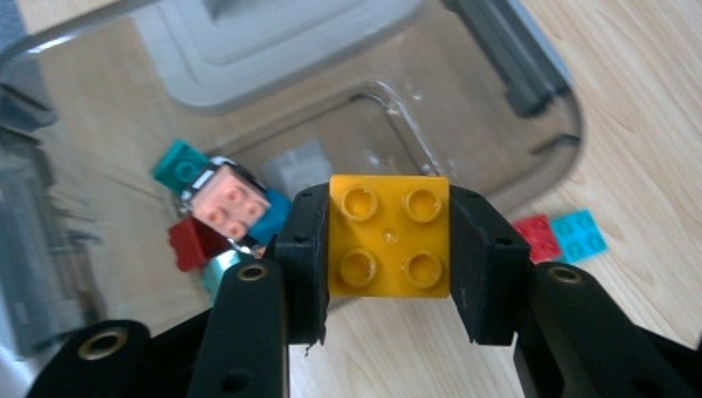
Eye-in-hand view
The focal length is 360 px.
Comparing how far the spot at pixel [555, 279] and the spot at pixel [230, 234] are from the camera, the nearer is the spot at pixel [555, 279].
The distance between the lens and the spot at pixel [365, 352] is 0.250 m.
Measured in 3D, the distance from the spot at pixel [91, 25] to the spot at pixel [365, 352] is 0.242 m.
